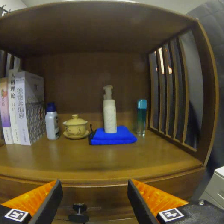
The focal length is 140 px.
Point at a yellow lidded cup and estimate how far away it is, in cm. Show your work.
Pixel: (75, 126)
Opposite edges: (64, 127), (87, 125)
Span in the image = √((87 − 64)² + (127 − 125)²) = 23 px
Real span ≈ 7.4 cm
Depth = focal length × real span / span in the image = 140 × 7.4 / 23 = 45.0 cm
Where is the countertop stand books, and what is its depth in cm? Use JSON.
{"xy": [23, 109], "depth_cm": 35.9}
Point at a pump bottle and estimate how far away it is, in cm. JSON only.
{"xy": [109, 113], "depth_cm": 45.8}
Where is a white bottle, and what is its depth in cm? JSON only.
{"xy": [51, 123], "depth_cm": 42.0}
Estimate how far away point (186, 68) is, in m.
0.27
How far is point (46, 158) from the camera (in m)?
0.30
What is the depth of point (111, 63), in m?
0.51
